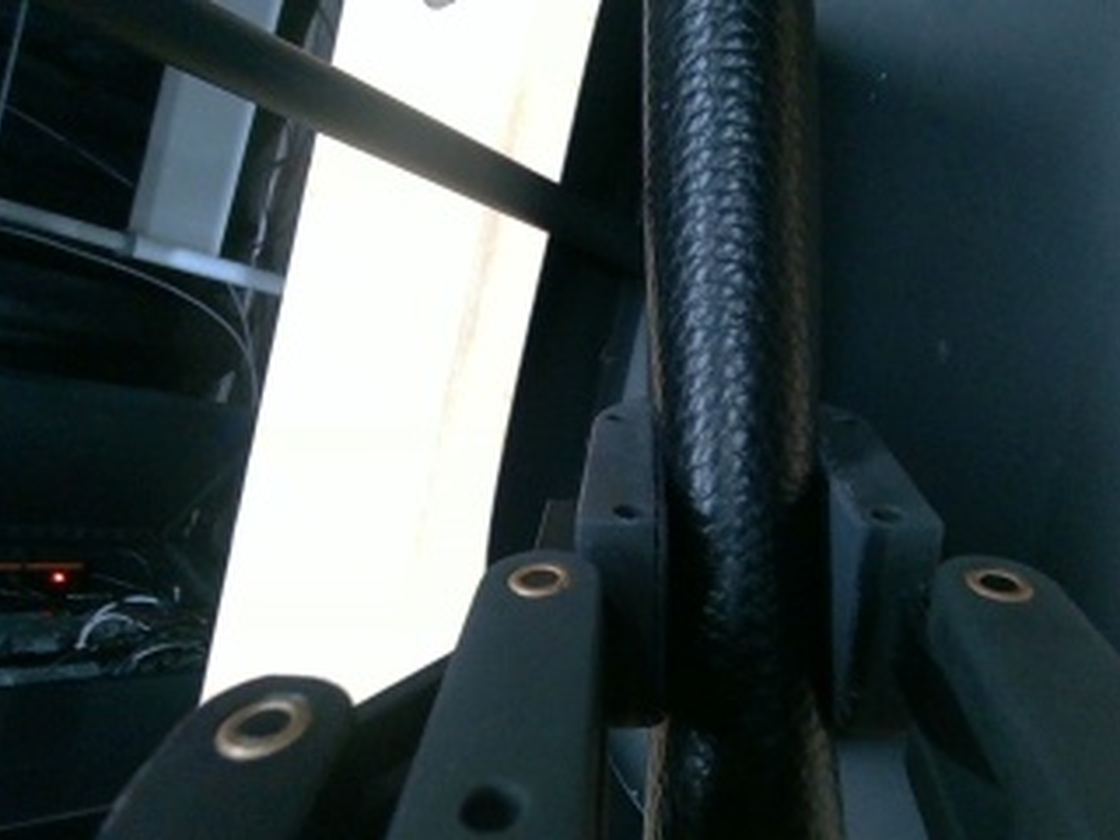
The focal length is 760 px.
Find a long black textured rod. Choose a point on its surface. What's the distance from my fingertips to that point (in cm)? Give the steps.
Where the fingertips would meet: pixel (716, 470), depth ≈ 11.4 cm
Long black textured rod: pixel (747, 778), depth ≈ 8.3 cm
Ahead = object depth - fingertip depth = 8.3 - 11.4 = -3.1 cm
Right of the fingertips ≈ 0.1 cm
Down from the fingertips ≈ 3.2 cm
Straight-line distance = √(ahead² + right² + down²) = √((-3.1)² + 0.1² + 3.2²) = 4.5 cm
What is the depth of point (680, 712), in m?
0.087
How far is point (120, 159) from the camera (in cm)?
125.1
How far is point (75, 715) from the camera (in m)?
1.287
